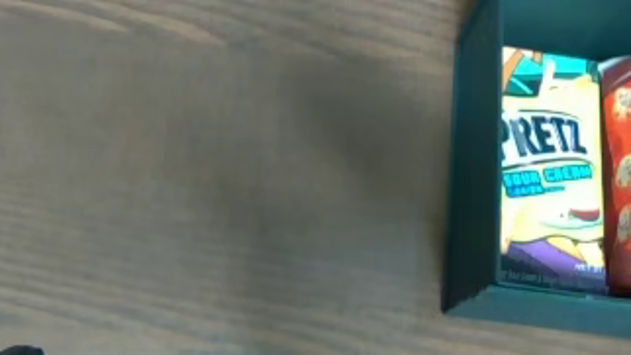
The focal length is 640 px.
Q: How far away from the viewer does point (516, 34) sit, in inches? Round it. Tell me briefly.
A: About 15 in from the camera.
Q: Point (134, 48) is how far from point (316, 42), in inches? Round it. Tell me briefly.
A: ~5 in
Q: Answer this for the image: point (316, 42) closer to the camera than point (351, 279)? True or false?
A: false
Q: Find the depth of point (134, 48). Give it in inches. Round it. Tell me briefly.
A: Somewhere near 16 in.
